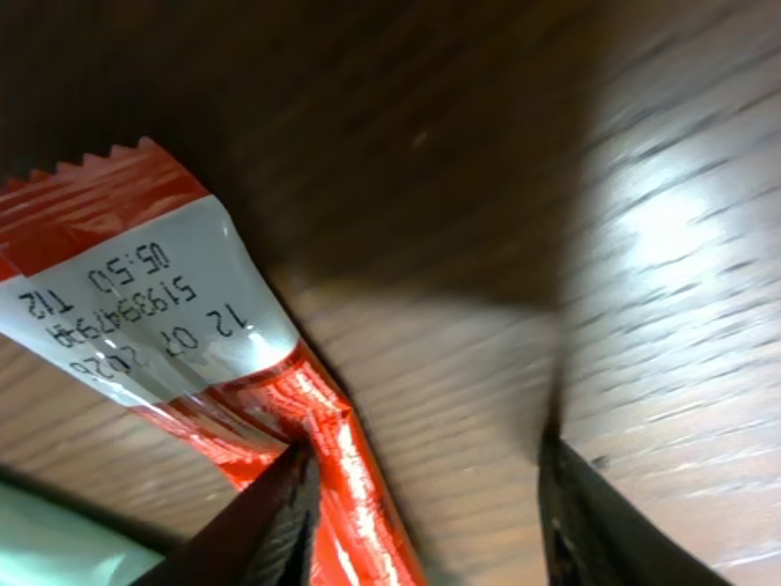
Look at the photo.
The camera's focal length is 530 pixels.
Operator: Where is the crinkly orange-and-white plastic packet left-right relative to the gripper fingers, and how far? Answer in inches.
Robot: Lining my fingers up with the crinkly orange-and-white plastic packet takes a sideways move of 1.6 inches to the left.
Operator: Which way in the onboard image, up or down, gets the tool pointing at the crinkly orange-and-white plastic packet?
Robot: To be aimed dead at the crinkly orange-and-white plastic packet, I should move in my camera view up.
